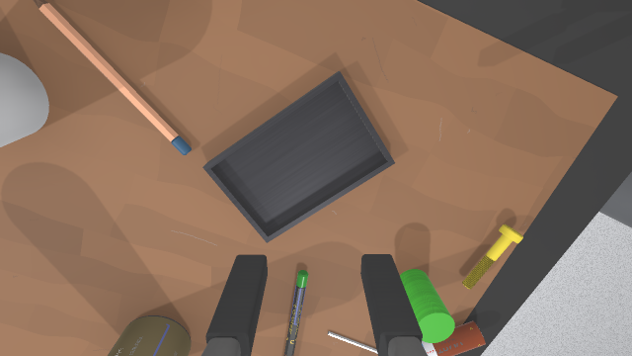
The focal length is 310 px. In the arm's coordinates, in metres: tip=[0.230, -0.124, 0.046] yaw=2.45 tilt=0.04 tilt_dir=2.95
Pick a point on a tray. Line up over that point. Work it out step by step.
Tray: pixel (301, 159)
Spot straight below the gripper: (307, 163)
Gap right in the image ~ -0.004 m
Gap up in the image ~ 0.002 m
Image right, in the arm's axes = (cos(yaw), sin(yaw)) = (cos(2.45), sin(2.45)) = (-0.770, 0.638)
Image up, in the arm's axes = (-sin(yaw), cos(yaw)) = (-0.638, -0.770)
Move = gap right * image right + gap up * image up = -0.004 * (-0.770, 0.638) + 0.002 * (-0.638, -0.770) = (0.002, -0.004) m
New position = tip + move = (0.230, -0.124) + (0.002, -0.004) = (0.232, -0.128) m
Length of the move = sqrt(0.002**2 + (-0.004)**2) = 0.004 m
Lined up before the move (within 0.02 m)? 0.004 < 0.02, so yes
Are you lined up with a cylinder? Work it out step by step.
Cylinder: pixel (428, 307)
Spot straight below the gripper: (307, 163)
Gap right in the image ~ 0.078 m
Gap up in the image ~ -0.089 m
Image right, in the arm's axes = (cos(yaw), sin(yaw)) = (cos(2.45), sin(2.45)) = (-0.770, 0.638)
Image up, in the arm's axes = (-sin(yaw), cos(yaw)) = (-0.638, -0.770)
Move = gap right * image right + gap up * image up = 0.078 * (-0.770, 0.638) + (-0.089) * (-0.638, -0.770) = (-0.003, 0.118) m
New position = tip + move = (0.230, -0.124) + (-0.003, 0.118) = (0.227, -0.006) m
Length of the move = sqrt((-0.003)**2 + 0.118**2) = 0.118 m
Lined up (within 0.02 m)? 0.118 >= 0.02, so no
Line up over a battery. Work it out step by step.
Battery: pixel (457, 341)
Spot straight below the gripper: (307, 163)
Gap right in the image ~ 0.118 m
Gap up in the image ~ -0.147 m
Image right, in the arm's axes = (cos(yaw), sin(yaw)) = (cos(2.45), sin(2.45)) = (-0.770, 0.638)
Image up, in the arm's axes = (-sin(yaw), cos(yaw)) = (-0.638, -0.770)
Move = gap right * image right + gap up * image up = 0.118 * (-0.770, 0.638) + (-0.147) * (-0.638, -0.770) = (0.003, 0.188) m
New position = tip + move = (0.230, -0.124) + (0.003, 0.188) = (0.233, 0.064) m
Length of the move = sqrt(0.003**2 + 0.188**2) = 0.188 m
Lined up before the move (within 0.02 m)? 0.188 >= 0.02, so no
